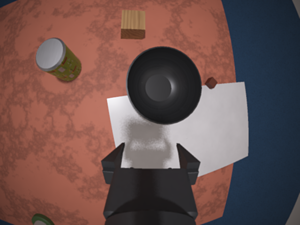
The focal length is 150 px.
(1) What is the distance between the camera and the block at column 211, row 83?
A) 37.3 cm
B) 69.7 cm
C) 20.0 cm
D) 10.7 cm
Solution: A
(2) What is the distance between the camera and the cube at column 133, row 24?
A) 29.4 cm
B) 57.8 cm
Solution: A
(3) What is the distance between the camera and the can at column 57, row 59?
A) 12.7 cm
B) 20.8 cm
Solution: B
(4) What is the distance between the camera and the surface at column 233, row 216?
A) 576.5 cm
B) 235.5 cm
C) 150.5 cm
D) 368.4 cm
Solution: C
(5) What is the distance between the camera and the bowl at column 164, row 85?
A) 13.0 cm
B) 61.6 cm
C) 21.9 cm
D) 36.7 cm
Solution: D
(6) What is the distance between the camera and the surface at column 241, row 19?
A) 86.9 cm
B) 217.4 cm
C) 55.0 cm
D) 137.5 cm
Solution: D
